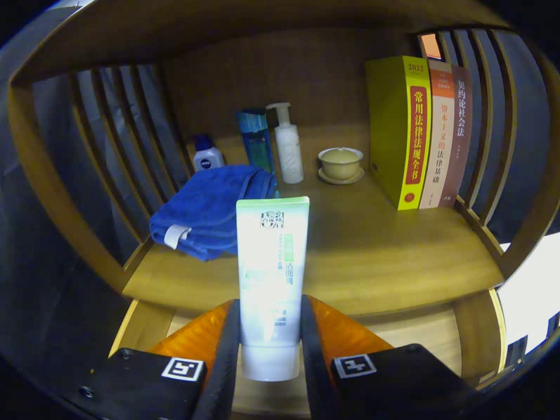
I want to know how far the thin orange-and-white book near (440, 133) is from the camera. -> Looks like 9.2 in.
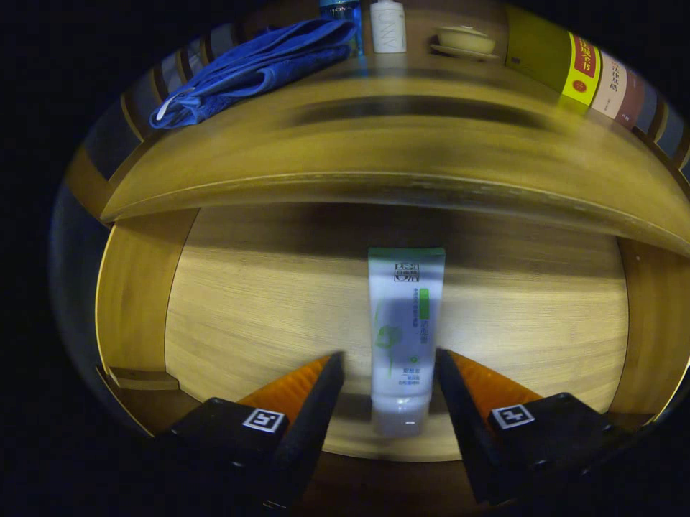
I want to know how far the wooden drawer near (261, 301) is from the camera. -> Looks like 6.8 in.
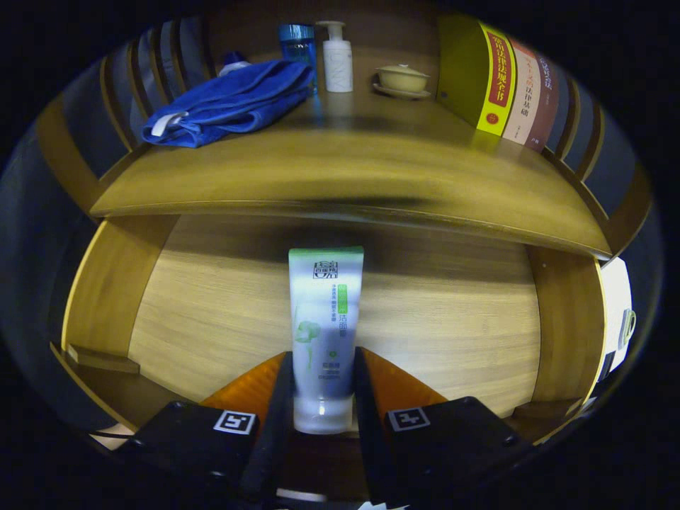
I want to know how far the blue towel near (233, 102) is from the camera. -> Looks like 5.8 in.
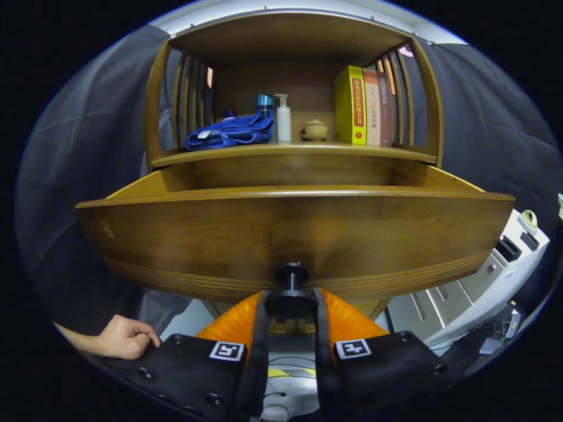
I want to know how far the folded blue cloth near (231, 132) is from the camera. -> Looks like 15.1 in.
